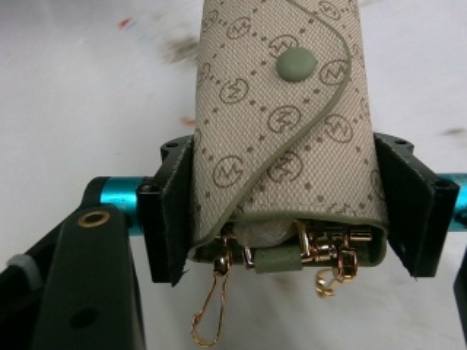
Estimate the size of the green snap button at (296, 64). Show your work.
Actual size: about 1.1 cm
Edges: (276, 64), (315, 64)
Size in the image = 315 - 276 = 39 px
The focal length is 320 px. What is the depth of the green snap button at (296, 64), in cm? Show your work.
Distance = focal length * actual size / size in the image = 320 * 1.1 / 39 = 9.0 cm
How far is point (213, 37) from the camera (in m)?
0.105
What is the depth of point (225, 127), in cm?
9.3
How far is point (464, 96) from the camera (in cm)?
17.5
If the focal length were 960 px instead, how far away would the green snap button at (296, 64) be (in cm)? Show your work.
Distance = focal length * actual size / size in the image = 960 * 1.1 / 39 = 27.1 cm
